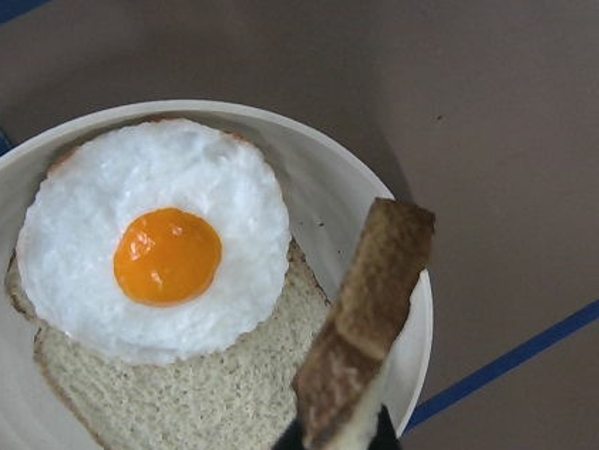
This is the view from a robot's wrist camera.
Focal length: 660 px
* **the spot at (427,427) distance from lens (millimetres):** 321
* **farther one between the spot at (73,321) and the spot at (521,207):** spot at (521,207)
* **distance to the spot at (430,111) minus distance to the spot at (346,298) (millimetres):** 130
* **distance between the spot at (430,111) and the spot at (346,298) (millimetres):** 149
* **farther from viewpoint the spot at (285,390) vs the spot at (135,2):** spot at (285,390)
